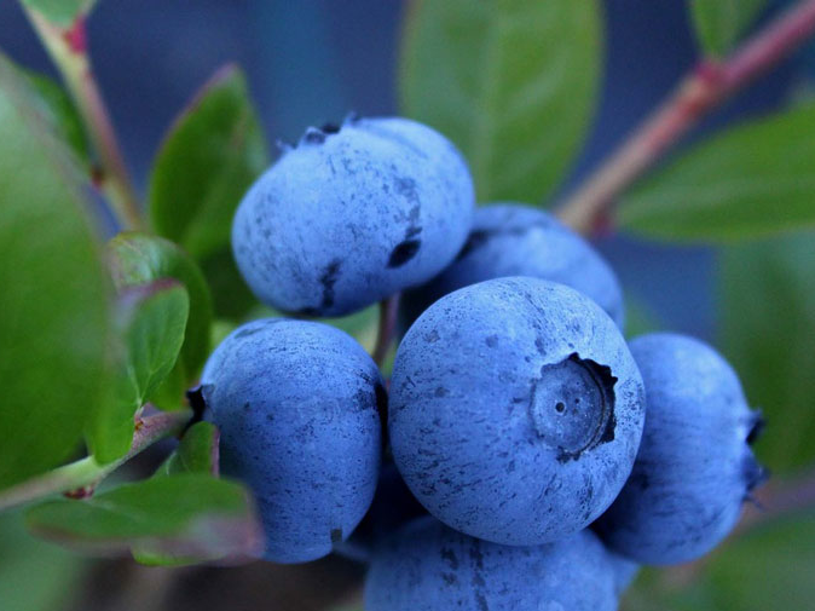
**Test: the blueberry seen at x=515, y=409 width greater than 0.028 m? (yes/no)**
No

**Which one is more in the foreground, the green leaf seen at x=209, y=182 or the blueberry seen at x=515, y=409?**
blueberry

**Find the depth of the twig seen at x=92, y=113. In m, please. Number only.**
0.105

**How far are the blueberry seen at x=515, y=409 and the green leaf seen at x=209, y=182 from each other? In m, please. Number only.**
0.039

